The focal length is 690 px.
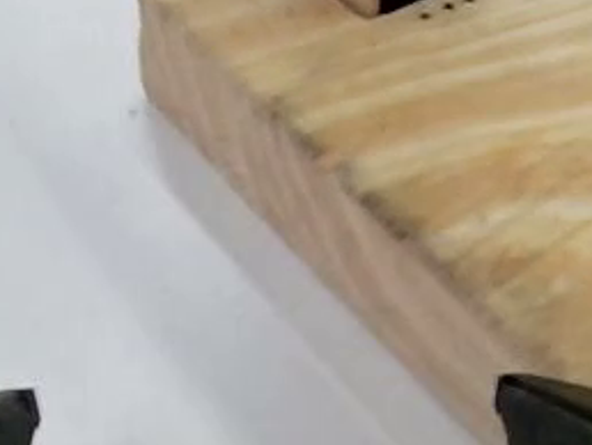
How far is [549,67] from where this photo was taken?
16.6cm

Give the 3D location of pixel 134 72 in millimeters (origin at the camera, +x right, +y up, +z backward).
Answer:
(-44, 40, -198)

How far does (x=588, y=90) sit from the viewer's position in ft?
0.528

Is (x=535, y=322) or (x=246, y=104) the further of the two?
(x=246, y=104)

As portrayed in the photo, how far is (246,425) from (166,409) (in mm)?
16

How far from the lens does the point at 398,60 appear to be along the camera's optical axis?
0.548ft

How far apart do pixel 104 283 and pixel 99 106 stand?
0.192 feet

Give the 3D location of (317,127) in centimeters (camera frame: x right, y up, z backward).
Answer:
(0.4, 1.9, -15.2)

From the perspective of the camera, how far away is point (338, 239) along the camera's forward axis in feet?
0.486

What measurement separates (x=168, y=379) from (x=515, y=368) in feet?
0.207

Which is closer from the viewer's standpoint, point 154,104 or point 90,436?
point 90,436

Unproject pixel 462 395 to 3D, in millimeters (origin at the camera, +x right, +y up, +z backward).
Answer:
(31, -33, -131)

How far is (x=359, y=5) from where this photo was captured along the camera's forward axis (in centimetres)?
17.9

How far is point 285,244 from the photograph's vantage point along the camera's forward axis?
0.534 feet

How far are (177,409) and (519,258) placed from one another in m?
0.068

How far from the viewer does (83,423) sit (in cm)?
12.4

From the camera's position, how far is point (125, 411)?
0.126 metres

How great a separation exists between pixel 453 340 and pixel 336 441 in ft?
0.093

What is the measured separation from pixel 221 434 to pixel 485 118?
0.274ft

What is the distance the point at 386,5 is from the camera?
0.178m
